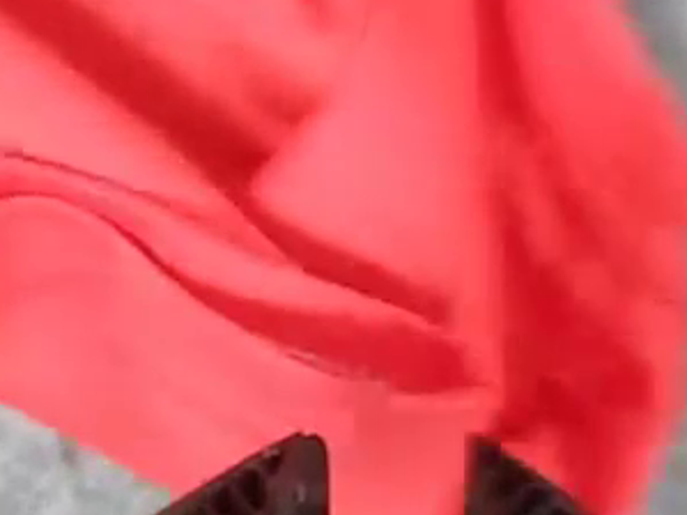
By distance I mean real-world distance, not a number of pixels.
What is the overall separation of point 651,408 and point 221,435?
76 millimetres

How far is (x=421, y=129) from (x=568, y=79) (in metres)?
0.03

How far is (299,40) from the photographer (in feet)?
0.56

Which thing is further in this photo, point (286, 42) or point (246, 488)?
point (286, 42)

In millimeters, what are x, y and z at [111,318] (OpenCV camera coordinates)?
(-39, 10, 178)

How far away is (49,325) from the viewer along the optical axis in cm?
17.9

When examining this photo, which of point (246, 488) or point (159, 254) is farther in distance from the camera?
point (159, 254)

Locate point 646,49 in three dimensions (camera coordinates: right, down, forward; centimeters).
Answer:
(5.5, -3.8, 18.7)

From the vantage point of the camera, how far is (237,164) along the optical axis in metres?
0.17

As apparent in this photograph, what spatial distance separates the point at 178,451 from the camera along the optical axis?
183 mm

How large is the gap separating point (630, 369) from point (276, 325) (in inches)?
2.44

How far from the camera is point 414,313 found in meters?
0.17

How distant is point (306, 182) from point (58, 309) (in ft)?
0.16

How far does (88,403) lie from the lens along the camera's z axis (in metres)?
0.18

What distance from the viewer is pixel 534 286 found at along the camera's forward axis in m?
0.18

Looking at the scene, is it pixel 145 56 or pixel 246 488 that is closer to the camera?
pixel 246 488

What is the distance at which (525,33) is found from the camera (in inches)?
6.94
